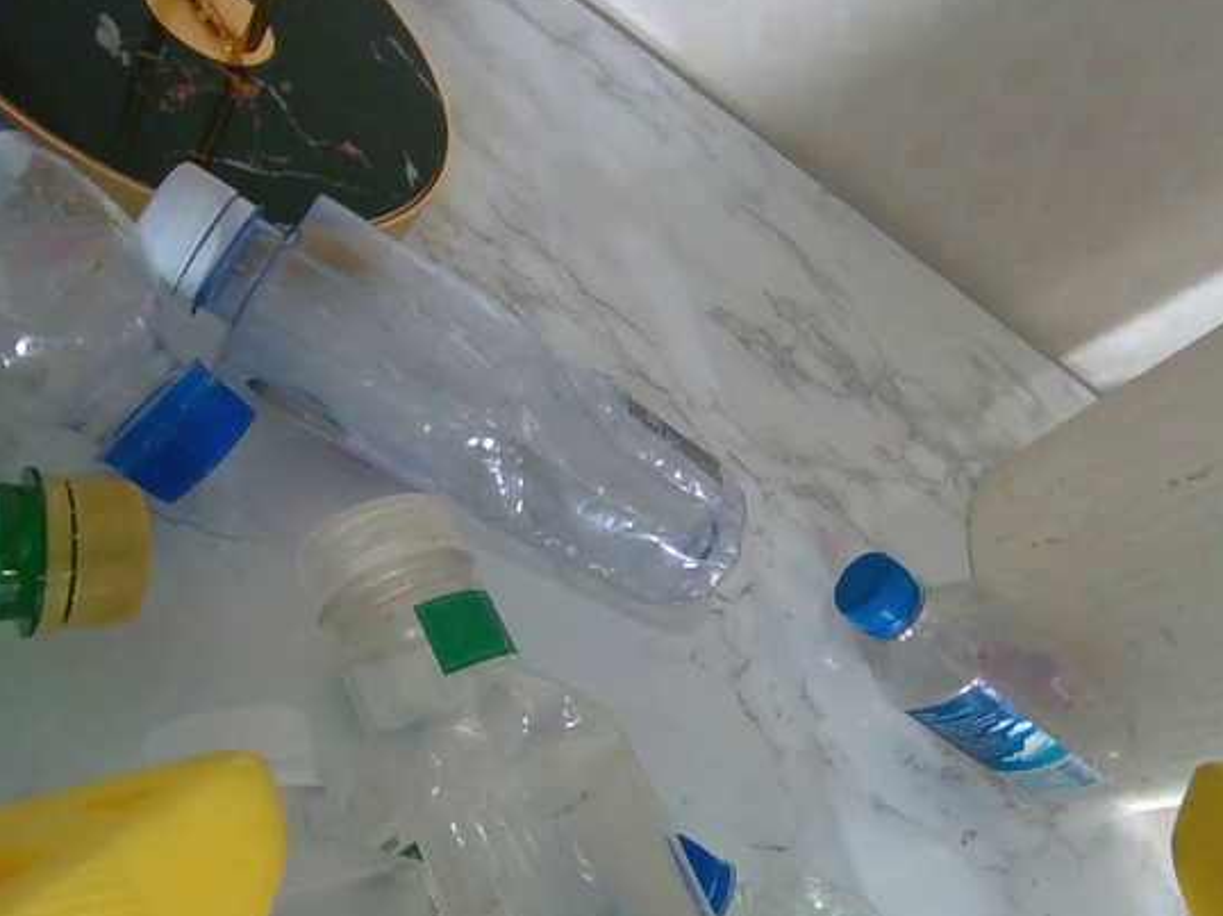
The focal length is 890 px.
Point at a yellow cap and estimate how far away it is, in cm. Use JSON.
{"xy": [98, 530], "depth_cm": 16.6}
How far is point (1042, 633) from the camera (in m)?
0.425
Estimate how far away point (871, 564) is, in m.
0.356
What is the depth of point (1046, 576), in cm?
44.2
